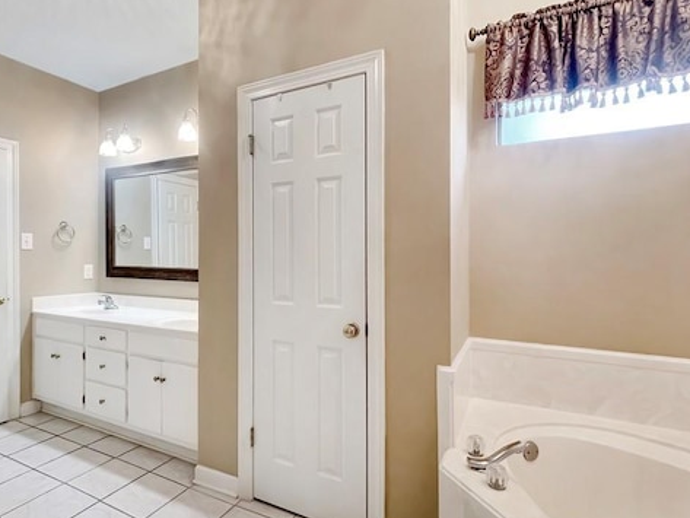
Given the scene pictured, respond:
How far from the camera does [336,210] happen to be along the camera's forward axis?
1737mm

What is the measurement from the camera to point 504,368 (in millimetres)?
2005

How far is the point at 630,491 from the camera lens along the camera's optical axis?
5.10 ft

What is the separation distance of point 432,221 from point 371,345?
55 cm

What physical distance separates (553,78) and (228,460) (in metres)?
2.32

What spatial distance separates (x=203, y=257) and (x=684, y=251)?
2.10 metres

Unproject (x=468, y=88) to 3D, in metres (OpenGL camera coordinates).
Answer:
(0.59, 0.83, -2.08)

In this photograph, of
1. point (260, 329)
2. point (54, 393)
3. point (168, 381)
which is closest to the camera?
point (260, 329)

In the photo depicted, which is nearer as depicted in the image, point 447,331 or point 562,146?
point 447,331

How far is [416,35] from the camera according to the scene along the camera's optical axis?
164cm

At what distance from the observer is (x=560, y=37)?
187cm

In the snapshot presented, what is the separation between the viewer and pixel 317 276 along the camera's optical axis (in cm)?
177

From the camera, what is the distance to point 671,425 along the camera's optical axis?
1754 mm

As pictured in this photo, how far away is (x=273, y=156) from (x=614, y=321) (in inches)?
65.4

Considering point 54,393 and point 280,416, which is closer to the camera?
point 280,416

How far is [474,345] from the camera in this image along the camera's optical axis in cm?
205

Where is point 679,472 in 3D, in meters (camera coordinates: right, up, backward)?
(1.15, -0.74, -1.51)

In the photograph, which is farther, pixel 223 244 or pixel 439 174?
pixel 223 244

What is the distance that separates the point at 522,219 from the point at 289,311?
3.86 ft

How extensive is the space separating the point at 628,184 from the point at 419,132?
37.2 inches

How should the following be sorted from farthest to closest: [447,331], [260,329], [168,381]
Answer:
[168,381]
[260,329]
[447,331]

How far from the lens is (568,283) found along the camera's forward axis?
6.36 feet

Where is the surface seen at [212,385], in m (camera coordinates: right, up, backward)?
(-0.69, -0.65, -2.00)
